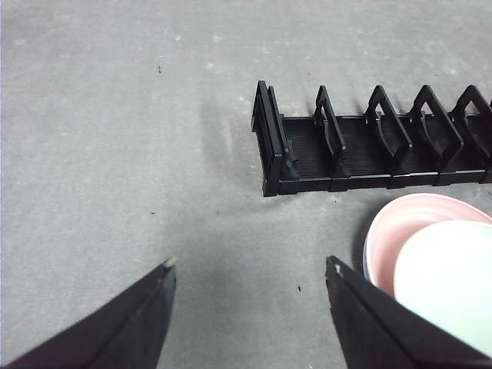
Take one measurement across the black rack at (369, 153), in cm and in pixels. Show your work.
Actual size ≈ 12.4 cm
Opposite edges: (371, 95), (371, 187)
Size in the image = 187 - 95 = 92 px
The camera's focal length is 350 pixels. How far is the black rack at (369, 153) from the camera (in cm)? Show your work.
Distance = focal length · actual size / size in the image = 350 · 12.4 / 92 = 47.2 cm
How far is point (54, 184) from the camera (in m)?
0.400
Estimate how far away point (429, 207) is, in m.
0.424
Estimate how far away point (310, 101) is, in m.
0.525
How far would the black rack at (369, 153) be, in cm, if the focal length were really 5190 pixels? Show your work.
Distance = focal length · actual size / size in the image = 5190 · 12.4 / 92 = 699.5 cm
